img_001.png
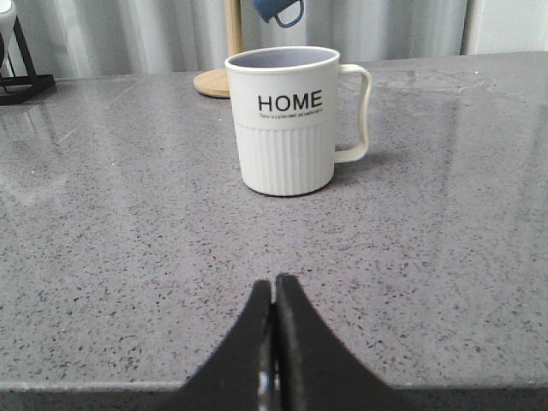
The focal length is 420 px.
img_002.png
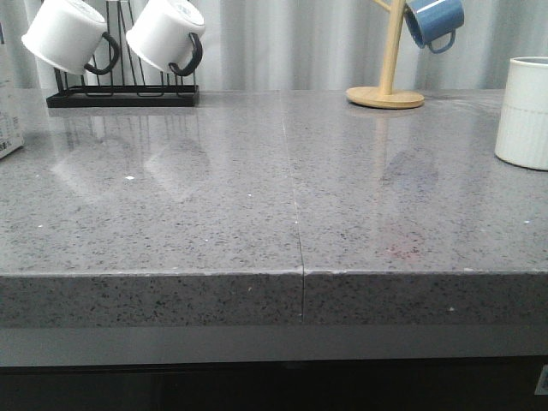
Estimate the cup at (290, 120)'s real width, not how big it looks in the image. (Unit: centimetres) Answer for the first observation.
10.4 centimeters.

